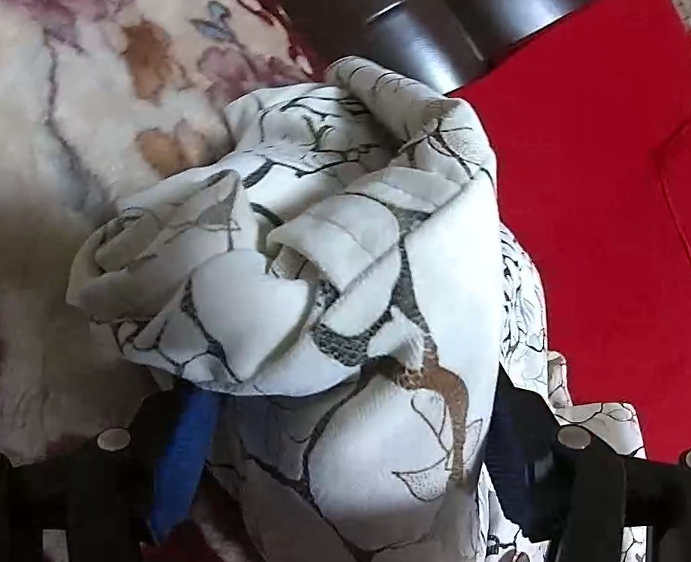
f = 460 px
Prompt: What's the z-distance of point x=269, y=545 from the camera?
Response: 4.4 inches.

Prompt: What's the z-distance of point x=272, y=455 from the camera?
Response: 3.9 inches.

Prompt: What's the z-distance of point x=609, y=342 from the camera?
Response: 21.9 inches.

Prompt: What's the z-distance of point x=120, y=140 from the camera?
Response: 6.3 inches.

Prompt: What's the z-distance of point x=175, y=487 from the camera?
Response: 3.1 inches.

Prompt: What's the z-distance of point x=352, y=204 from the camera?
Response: 3.6 inches.

